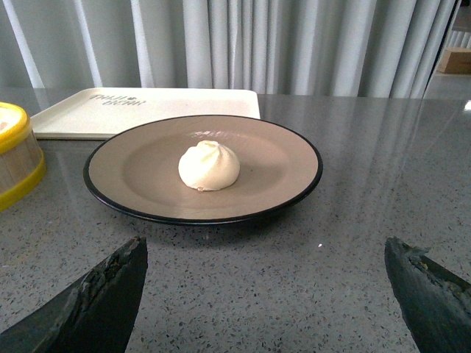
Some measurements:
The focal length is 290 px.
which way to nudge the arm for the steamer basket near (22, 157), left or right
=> Left.
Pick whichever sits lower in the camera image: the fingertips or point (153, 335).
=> Point (153, 335).
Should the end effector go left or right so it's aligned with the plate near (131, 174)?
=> Left.
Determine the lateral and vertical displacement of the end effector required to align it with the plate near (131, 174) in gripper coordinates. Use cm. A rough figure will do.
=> 11 cm to the left, 7 cm down.
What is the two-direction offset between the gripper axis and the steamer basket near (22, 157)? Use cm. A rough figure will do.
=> 23 cm to the left, 6 cm down.
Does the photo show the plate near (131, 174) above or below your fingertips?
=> Above.
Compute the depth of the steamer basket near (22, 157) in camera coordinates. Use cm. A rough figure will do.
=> About 31 cm.
